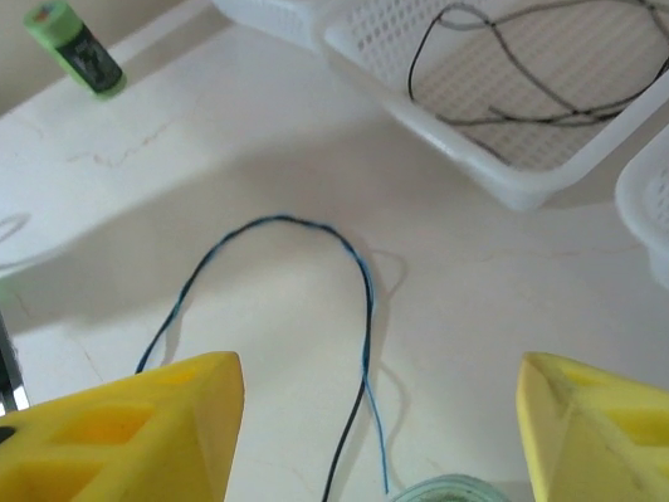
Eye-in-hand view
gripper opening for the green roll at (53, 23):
4.6 cm.
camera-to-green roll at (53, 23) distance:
50.1 cm.
